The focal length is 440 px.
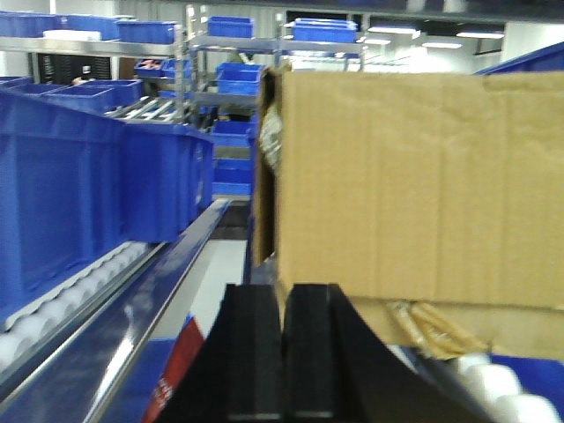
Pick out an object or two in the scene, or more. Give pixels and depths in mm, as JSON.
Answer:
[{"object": "cardboard box", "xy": [414, 185], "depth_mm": 304}]

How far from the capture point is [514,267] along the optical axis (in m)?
0.304

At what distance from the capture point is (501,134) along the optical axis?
11.79 inches

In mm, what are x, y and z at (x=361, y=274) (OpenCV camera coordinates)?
(57, 54, 309)

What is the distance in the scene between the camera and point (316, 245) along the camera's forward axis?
0.309 m

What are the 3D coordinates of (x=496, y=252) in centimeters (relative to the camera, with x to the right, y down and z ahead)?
(14.7, 3.8, 30.4)

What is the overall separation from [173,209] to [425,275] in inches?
16.36

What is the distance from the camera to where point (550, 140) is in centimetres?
29.8

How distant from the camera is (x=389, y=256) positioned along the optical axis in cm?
30.7

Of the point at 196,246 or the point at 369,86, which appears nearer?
the point at 369,86

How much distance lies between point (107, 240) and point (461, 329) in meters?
0.391

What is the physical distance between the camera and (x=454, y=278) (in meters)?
0.306

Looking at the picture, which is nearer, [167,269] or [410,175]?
[410,175]

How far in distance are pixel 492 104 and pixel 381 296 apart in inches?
5.94

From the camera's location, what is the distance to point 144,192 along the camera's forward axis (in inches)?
24.08

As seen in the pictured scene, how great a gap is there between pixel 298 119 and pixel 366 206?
7.7 centimetres

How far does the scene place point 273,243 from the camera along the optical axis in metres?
0.343

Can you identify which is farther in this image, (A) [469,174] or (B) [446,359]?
(B) [446,359]
